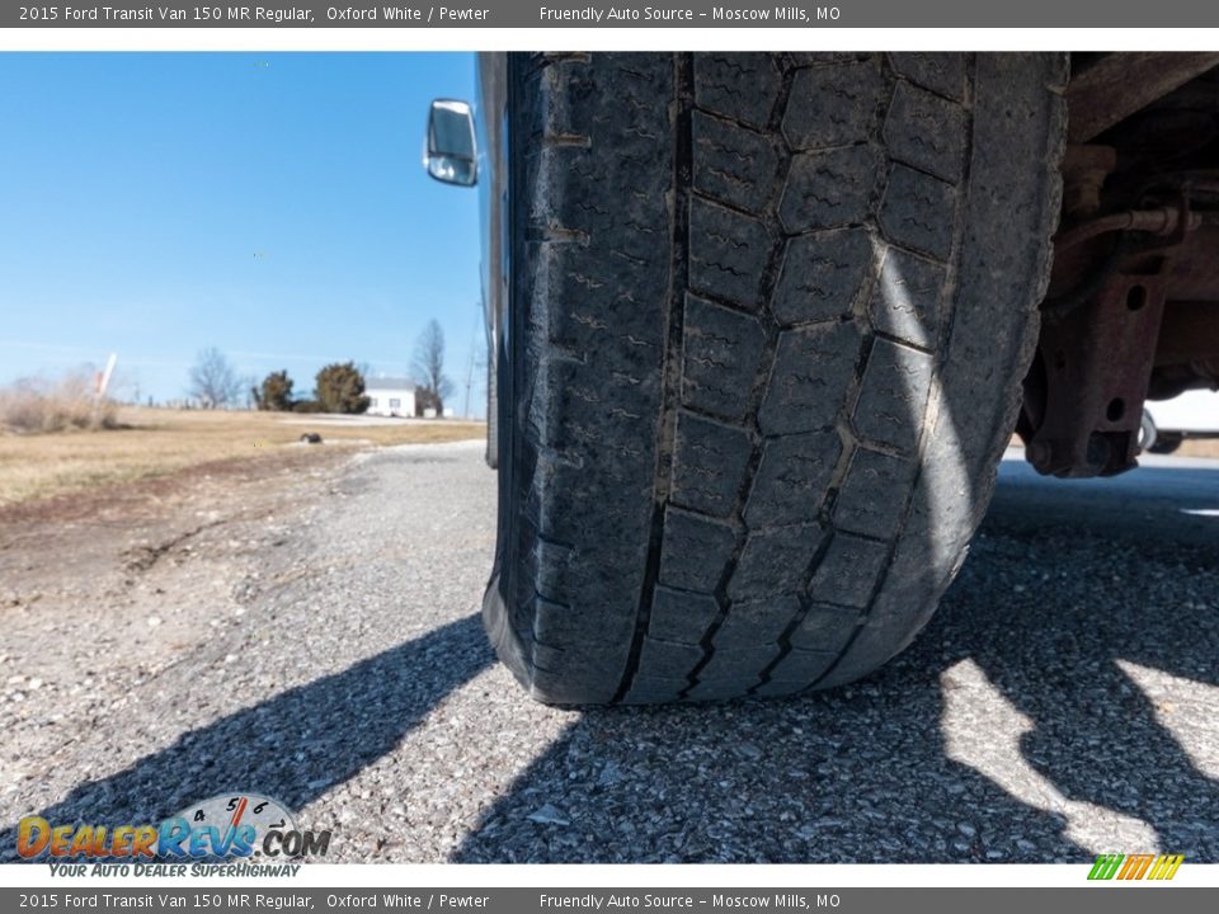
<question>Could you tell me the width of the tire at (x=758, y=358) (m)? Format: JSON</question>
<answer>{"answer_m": 0.247}</answer>
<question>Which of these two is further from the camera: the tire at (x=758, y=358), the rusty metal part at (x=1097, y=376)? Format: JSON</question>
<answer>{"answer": "rusty metal part"}</answer>
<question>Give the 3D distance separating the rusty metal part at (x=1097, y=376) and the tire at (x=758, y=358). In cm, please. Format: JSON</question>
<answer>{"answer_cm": 32.1}</answer>
